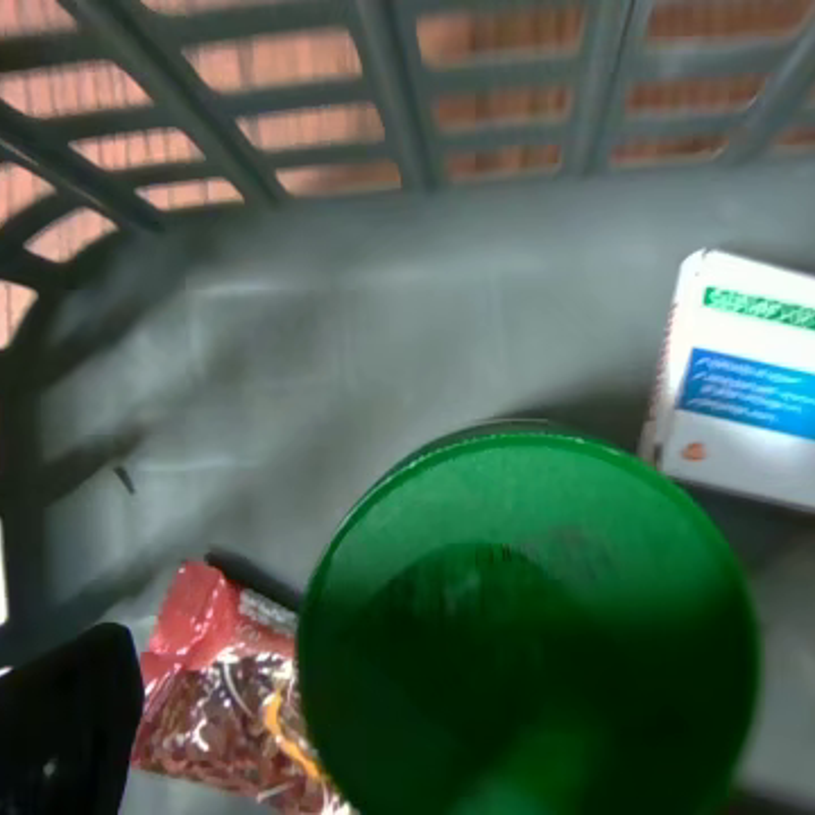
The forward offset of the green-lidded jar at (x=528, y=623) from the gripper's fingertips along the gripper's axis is 0.6 centimeters.
